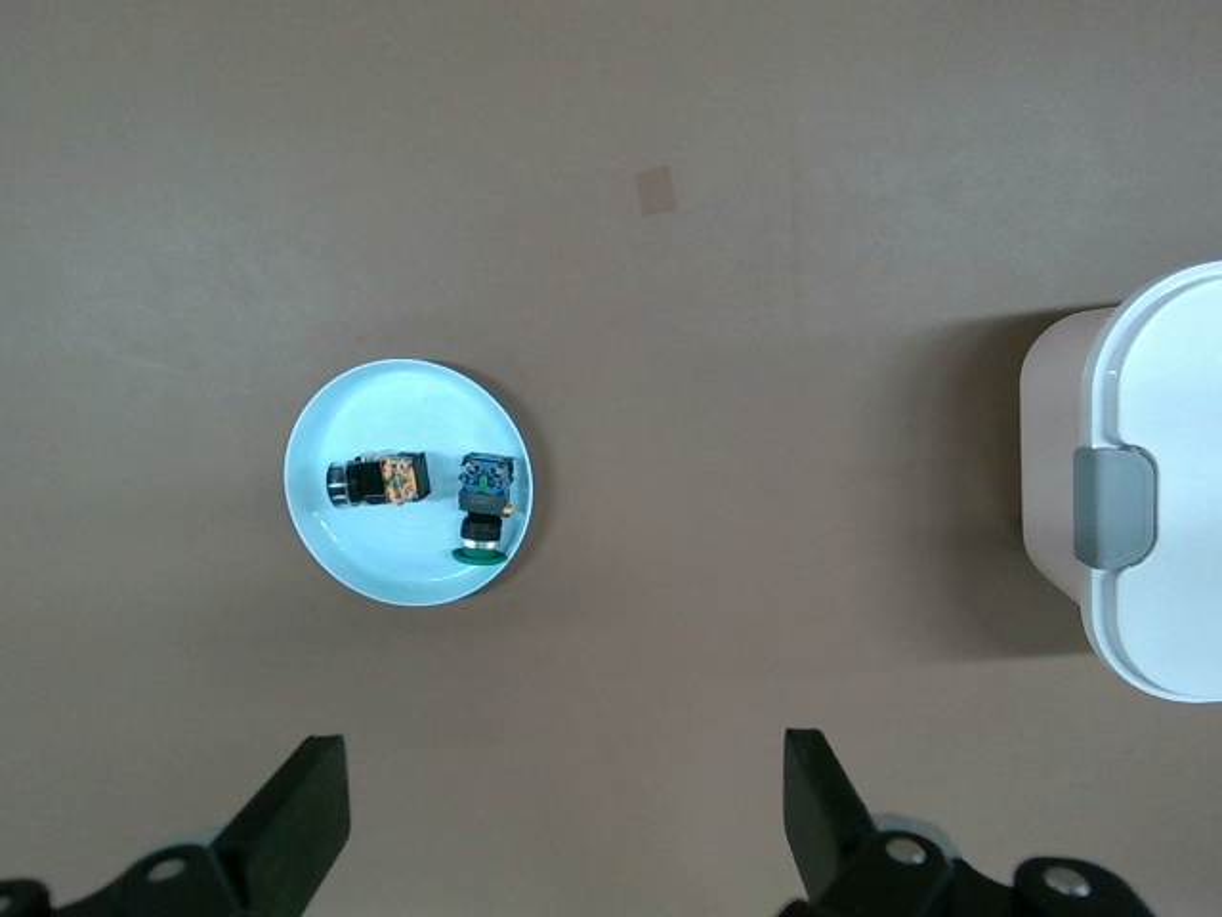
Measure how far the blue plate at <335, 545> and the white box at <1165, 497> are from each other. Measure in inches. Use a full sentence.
The distance separating the blue plate at <335, 545> and the white box at <1165, 497> is roughly 21.0 inches.

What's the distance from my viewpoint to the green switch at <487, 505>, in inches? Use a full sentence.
From where the picture was taken, the green switch at <487, 505> is about 20.8 inches away.

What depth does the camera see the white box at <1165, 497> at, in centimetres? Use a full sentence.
The white box at <1165, 497> appears at a camera distance of 38.0 centimetres.

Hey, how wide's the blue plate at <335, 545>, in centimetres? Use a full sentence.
From the image, the width of the blue plate at <335, 545> is estimated at 18.5 centimetres.

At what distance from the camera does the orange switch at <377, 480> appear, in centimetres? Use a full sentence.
The camera sees the orange switch at <377, 480> at a depth of 52.8 centimetres.

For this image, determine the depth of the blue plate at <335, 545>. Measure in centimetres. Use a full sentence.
The depth of the blue plate at <335, 545> is 56.2 centimetres.

